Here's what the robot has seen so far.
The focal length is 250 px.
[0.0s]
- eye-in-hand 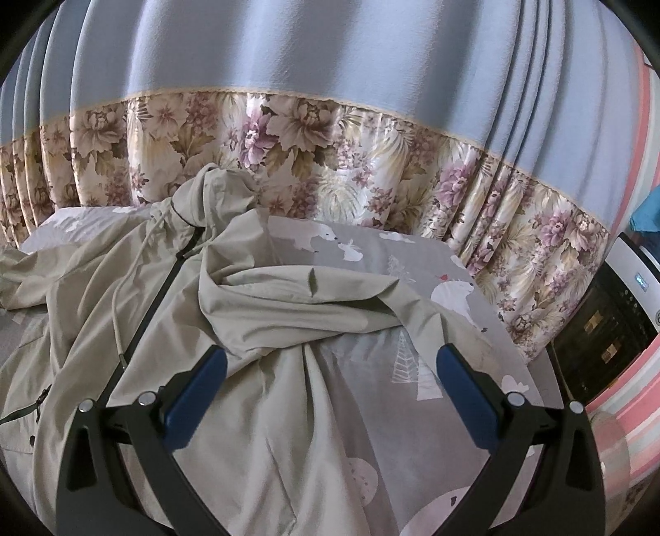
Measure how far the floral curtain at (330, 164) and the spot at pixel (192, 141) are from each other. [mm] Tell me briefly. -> Roughly 310 millimetres.
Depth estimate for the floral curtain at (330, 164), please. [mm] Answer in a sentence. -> The depth is 523 millimetres.
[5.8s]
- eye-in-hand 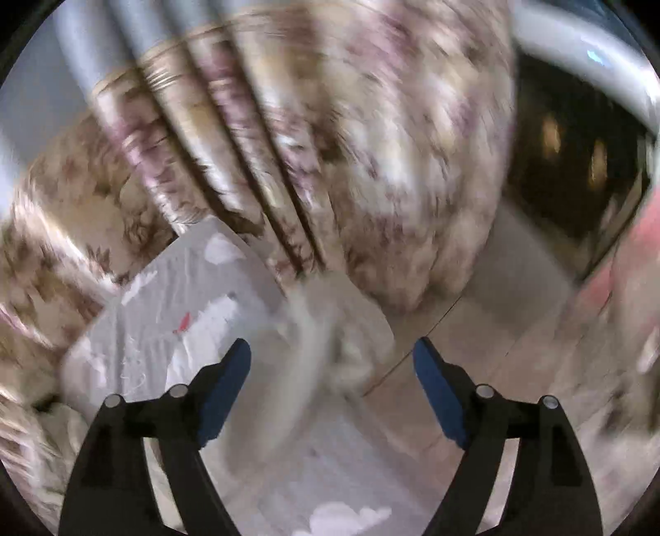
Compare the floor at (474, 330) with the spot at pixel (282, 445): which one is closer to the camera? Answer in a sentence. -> That's the spot at pixel (282, 445).
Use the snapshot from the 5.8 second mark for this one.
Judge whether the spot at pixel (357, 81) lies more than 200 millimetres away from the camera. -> Yes.
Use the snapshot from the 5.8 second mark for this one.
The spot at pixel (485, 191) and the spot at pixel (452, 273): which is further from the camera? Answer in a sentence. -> The spot at pixel (452, 273) lies farther out.
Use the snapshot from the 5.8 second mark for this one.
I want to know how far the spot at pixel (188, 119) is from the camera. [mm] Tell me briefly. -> 246 millimetres, roughly.
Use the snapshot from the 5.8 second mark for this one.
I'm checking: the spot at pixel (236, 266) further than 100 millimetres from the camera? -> Yes.
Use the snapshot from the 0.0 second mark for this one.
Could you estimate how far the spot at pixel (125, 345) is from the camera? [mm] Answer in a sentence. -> It's 198 millimetres away.
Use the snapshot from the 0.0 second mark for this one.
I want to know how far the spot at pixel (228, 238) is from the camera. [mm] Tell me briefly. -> Estimated at 277 millimetres.
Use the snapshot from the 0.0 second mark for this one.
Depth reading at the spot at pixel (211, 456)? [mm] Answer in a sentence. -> The spot at pixel (211, 456) sits about 144 millimetres away.
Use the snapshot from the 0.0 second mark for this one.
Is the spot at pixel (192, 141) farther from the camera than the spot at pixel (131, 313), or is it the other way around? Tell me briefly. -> the spot at pixel (192, 141)
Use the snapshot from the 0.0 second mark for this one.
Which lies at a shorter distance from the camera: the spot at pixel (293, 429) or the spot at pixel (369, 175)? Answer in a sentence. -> The nearer one is the spot at pixel (293, 429).
